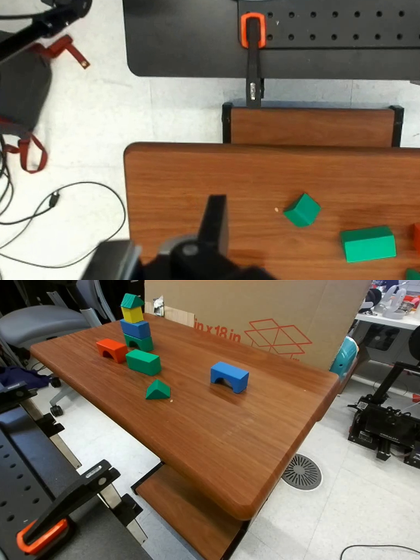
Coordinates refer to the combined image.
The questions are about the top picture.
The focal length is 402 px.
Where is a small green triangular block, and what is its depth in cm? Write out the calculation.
Position in the image: (303, 210)
Edge pixels: (292, 223), (314, 200)
Span in pixels = sqrt((314 - 292)^2 + (223 - 200)^2) = 32 px
Actual span ≈ 3.8 cm
Distance = focal length * actual span / span in pixels = 402 * 3.8 / 32 = 47.7 cm
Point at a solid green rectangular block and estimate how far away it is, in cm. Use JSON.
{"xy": [368, 245], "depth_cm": 49.6}
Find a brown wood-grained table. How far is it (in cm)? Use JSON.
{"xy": [248, 169], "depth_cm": 49.2}
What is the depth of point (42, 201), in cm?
142.1
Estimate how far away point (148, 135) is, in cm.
133.4
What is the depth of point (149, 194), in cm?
50.5
